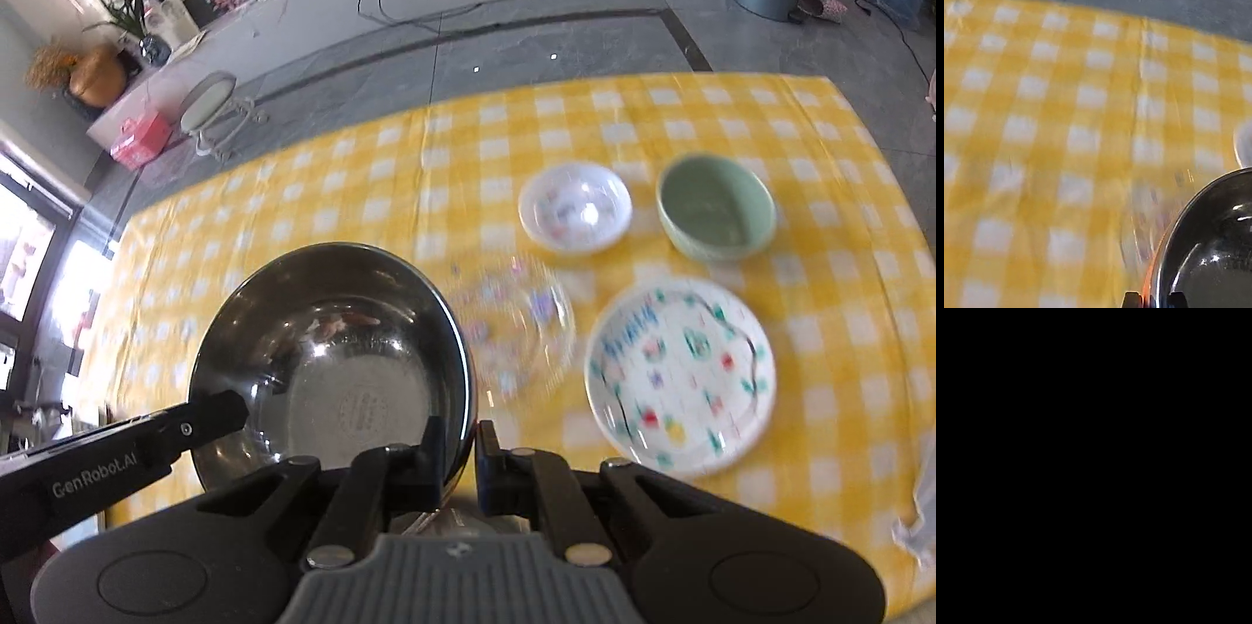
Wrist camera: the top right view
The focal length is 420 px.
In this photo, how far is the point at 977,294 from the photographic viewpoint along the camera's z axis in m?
0.312

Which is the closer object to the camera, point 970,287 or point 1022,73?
point 970,287

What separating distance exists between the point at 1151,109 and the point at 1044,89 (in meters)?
0.113

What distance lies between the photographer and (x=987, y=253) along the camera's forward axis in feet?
1.091

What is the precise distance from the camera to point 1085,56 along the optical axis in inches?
18.52

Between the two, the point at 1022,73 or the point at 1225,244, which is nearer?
the point at 1225,244

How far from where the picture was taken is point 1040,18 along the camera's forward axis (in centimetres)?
50.0

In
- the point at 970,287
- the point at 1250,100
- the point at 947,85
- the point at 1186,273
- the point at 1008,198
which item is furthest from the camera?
the point at 1250,100

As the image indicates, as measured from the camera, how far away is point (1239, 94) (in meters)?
0.474

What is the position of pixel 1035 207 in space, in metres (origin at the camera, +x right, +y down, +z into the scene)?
(-0.054, 0.045, 0.361)

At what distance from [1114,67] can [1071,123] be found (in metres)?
0.094

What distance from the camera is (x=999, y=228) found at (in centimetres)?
34.6

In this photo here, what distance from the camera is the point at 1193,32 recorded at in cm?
52.8

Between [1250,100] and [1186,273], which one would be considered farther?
[1250,100]

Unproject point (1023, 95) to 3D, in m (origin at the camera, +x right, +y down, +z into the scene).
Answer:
(-0.077, -0.061, 0.428)

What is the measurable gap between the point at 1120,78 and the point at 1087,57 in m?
0.046

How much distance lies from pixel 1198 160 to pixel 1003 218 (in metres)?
0.197

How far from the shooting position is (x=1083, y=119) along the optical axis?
0.421 meters

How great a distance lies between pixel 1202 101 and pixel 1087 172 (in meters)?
0.162

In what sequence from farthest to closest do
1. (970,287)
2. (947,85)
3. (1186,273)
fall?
(947,85) → (970,287) → (1186,273)

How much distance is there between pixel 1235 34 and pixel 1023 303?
111.3 centimetres

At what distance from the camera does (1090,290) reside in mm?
326

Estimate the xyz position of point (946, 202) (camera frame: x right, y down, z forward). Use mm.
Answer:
(-134, 39, 352)
